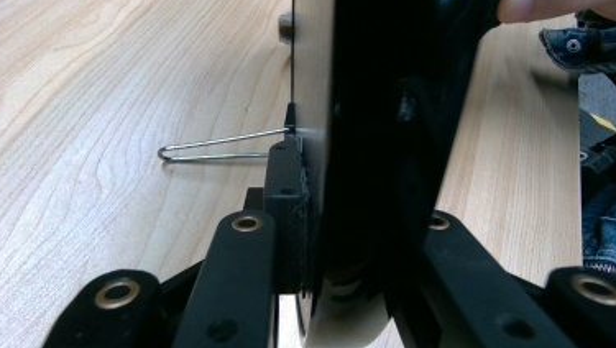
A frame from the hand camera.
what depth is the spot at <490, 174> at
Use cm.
24.8 cm

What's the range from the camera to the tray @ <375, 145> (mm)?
53 mm

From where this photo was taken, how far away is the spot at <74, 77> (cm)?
20.4 cm

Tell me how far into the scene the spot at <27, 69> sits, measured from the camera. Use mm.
199 mm

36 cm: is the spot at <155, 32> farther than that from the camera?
no

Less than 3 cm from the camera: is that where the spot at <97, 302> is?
no

